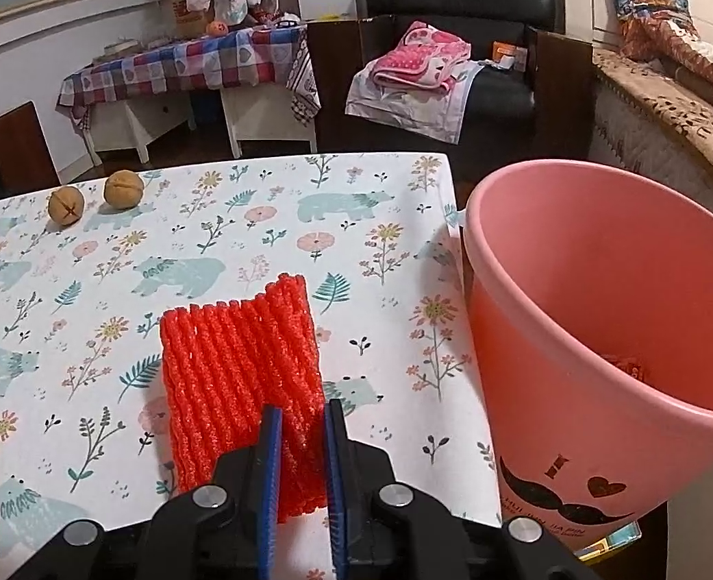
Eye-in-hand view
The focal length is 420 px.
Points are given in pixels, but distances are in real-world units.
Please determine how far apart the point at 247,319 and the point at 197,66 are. 1556 mm or so.
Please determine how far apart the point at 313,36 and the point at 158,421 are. 1353 mm or so.
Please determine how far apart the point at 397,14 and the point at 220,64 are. 751 mm or so.
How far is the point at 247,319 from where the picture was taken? About 152 mm.
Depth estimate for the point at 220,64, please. 1325 mm, roughly.
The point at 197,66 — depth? Somewhere near 1341 mm.
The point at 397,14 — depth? 1470 mm.
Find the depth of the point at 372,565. Somewhere near 64 mm.
